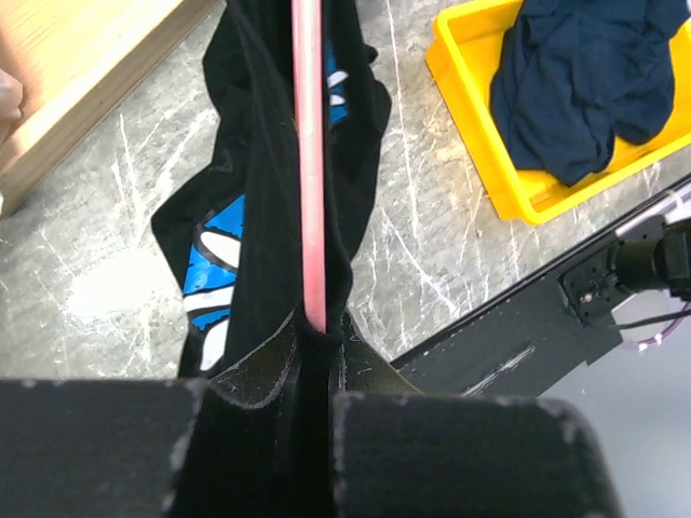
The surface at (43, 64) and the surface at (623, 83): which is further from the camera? the surface at (623, 83)
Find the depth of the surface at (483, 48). 517 mm
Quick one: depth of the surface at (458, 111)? 479 mm
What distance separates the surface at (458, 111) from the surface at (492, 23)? 122 mm
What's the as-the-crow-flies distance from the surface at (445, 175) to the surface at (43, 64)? 411 mm
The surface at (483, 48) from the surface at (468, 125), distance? 124 mm
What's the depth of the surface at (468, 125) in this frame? 473 mm
